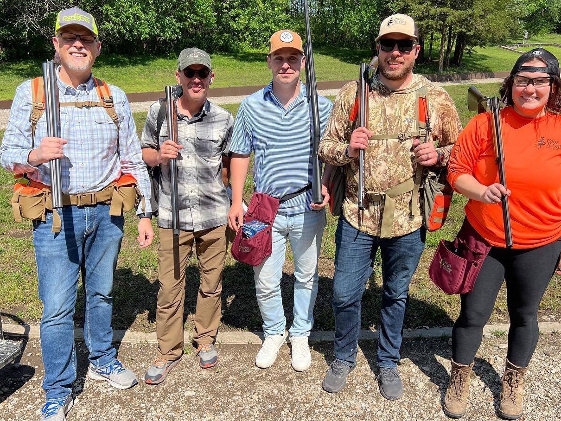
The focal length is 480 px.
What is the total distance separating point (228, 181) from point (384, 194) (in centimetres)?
131

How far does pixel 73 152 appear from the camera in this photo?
120 inches

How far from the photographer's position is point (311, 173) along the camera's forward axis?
3491mm

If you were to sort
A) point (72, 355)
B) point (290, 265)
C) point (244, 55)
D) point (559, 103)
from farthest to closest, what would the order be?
point (244, 55)
point (290, 265)
point (72, 355)
point (559, 103)

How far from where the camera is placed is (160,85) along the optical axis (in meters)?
24.3

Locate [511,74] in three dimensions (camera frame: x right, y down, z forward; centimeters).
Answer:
(139, -82, 283)

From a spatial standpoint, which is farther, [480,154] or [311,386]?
[311,386]

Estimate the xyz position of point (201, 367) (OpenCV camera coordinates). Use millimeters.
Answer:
(-621, 1238, 3863)

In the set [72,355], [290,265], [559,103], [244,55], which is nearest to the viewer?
[559,103]

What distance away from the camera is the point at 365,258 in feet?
11.1

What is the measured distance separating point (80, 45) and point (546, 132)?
9.35 feet

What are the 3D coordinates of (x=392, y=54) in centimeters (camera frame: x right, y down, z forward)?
(70, -97, 295)

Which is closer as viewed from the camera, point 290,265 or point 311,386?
point 311,386

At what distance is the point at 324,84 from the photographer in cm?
2298

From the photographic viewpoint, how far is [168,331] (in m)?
3.78

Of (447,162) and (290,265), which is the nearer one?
(447,162)

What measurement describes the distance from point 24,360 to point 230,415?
186 cm

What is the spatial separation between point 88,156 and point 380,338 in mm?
2406

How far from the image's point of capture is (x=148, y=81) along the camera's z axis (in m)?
25.3

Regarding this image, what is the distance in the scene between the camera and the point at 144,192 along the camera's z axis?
11.2 ft

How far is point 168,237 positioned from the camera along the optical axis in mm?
3602

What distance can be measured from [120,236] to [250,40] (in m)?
34.4

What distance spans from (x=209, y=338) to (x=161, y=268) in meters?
0.74
